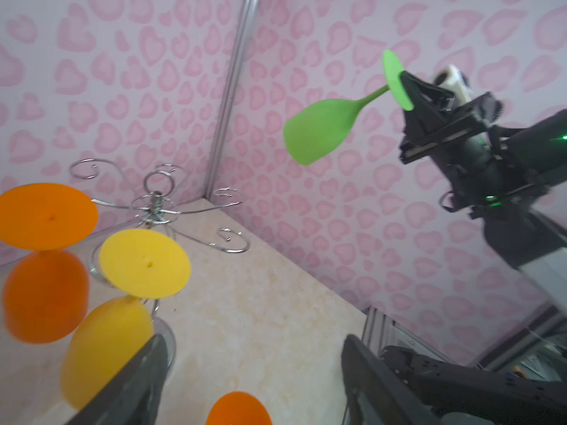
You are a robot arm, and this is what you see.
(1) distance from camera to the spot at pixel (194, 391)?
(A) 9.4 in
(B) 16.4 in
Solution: (B)
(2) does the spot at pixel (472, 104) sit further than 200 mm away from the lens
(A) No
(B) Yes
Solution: (B)
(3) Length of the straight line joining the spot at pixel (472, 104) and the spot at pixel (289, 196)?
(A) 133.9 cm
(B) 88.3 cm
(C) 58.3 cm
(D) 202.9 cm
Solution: (C)
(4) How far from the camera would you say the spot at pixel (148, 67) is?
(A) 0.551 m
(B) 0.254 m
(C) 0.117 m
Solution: (A)
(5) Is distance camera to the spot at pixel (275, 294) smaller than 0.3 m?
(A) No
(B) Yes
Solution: (A)
